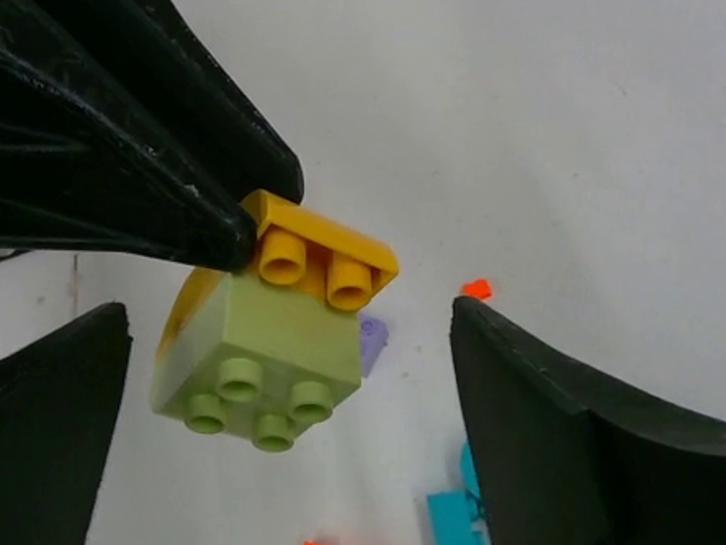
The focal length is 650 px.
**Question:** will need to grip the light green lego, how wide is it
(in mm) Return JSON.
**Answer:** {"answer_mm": 38}

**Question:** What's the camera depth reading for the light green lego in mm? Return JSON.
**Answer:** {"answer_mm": 125}

